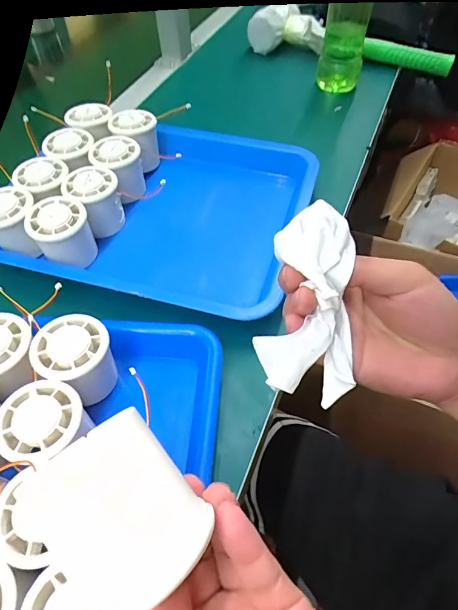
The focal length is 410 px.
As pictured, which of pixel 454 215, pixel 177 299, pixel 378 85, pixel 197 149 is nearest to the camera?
pixel 177 299

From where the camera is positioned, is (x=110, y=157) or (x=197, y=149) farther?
(x=197, y=149)

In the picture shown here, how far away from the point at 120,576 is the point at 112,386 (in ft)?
0.705

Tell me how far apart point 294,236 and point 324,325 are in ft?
0.178

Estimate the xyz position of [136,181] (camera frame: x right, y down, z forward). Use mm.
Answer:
(-107, -143, 469)

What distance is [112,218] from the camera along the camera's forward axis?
0.436 meters

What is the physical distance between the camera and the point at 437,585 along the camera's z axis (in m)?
0.360

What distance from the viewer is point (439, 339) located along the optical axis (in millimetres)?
245

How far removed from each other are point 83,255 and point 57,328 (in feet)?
0.373

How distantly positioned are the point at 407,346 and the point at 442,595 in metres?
0.256

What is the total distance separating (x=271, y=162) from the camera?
1.622 feet

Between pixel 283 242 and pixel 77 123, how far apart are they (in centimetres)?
35.9

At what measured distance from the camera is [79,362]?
301 mm

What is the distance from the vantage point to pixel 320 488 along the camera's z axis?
50.3 cm

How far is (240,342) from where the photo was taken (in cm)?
37.0

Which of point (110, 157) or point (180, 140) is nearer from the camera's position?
point (110, 157)

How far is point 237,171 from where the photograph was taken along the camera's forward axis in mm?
506

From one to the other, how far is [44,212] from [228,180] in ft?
0.737

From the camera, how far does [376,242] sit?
870 mm

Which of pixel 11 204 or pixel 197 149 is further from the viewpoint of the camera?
pixel 197 149

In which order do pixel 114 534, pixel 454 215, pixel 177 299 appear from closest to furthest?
1. pixel 114 534
2. pixel 177 299
3. pixel 454 215

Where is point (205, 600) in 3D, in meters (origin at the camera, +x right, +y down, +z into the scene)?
(-0.011, 0.138, 0.189)

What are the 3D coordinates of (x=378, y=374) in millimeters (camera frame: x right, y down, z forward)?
(94, 44, 256)
